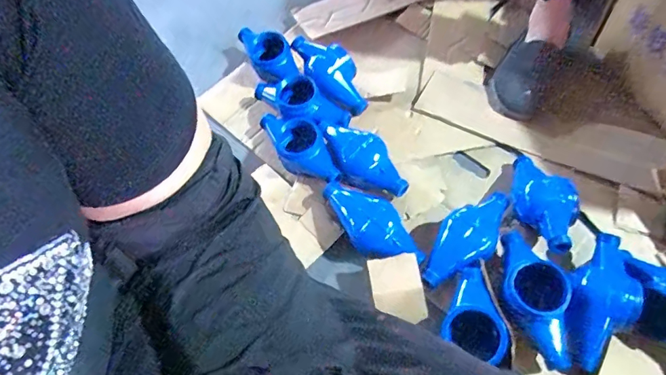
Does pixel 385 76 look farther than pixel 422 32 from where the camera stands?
No

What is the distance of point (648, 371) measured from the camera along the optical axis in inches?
24.12

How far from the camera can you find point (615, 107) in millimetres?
846

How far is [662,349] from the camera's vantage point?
621 millimetres

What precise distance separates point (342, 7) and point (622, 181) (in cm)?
67.0

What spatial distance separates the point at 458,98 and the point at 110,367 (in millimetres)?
766

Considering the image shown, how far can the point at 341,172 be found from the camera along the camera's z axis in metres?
0.792

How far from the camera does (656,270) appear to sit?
0.646 m

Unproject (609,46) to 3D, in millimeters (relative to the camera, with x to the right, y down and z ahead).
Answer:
(517, -263, 846)

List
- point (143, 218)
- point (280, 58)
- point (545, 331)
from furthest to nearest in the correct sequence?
point (280, 58) → point (545, 331) → point (143, 218)

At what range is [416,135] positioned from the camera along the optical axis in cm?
87.3

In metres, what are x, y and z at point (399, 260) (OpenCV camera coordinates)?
(0.118, 0.128, 0.796)

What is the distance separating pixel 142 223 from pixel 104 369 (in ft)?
0.353

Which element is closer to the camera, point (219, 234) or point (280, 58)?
point (219, 234)

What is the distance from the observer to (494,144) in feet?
2.735

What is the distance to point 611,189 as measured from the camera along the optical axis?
76.0 cm

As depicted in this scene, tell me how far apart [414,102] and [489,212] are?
0.966 feet

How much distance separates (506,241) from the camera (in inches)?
26.76

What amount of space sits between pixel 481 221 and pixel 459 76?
34.9cm

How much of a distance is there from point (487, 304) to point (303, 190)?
14.44 inches

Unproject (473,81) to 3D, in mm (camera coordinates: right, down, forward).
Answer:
(283, -215, 914)

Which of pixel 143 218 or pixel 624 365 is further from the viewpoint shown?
pixel 624 365

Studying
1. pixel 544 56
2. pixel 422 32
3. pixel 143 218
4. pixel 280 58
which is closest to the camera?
pixel 143 218
